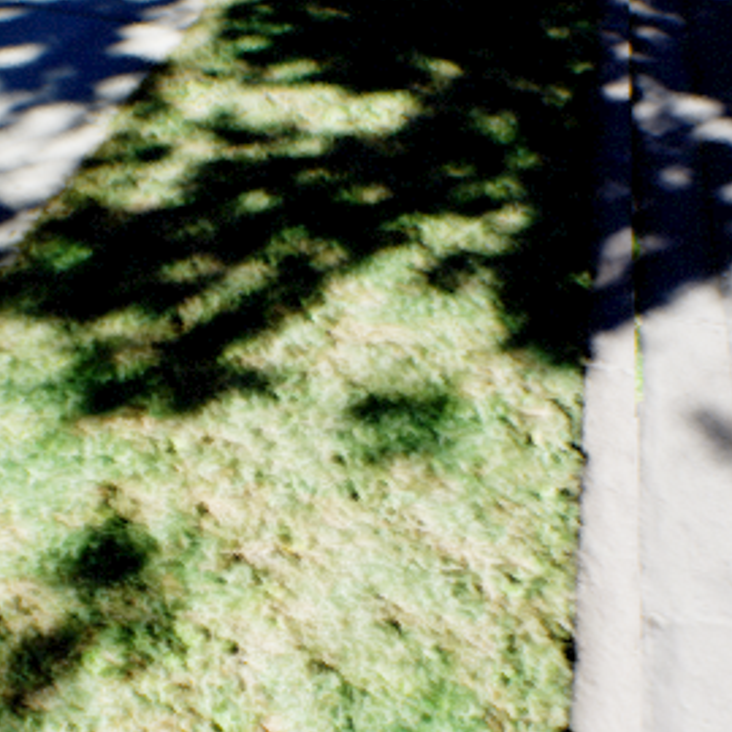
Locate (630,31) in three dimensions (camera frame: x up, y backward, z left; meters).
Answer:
(1.75, -5.17, -1.40)

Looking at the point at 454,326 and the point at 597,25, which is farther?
the point at 597,25

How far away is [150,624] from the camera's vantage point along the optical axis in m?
1.98

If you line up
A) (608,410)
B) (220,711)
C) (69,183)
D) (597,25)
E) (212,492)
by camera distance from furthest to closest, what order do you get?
(597,25) → (69,183) → (608,410) → (212,492) → (220,711)

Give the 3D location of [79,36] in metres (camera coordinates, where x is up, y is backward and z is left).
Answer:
(1.50, -4.25, 1.35)

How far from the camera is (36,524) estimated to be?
7.10ft

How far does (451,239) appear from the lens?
3.32 m

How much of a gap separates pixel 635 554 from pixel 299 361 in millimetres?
1139

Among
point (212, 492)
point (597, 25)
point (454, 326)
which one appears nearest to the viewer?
point (212, 492)

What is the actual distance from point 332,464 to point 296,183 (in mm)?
1451

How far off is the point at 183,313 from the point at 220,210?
61cm

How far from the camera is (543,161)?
3.80 meters

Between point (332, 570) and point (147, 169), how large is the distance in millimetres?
1969

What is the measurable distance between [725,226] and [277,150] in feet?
6.06

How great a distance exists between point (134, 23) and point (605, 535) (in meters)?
3.42

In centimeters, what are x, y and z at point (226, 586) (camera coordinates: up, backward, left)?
(-56, -209, 35)

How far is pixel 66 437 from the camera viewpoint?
240cm

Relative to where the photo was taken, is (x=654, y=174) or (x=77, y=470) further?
(x=654, y=174)

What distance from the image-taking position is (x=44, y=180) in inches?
132

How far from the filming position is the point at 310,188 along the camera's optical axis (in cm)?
348

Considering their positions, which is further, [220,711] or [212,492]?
[212,492]

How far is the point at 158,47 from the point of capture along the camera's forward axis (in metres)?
4.25

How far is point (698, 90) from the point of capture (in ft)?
15.4
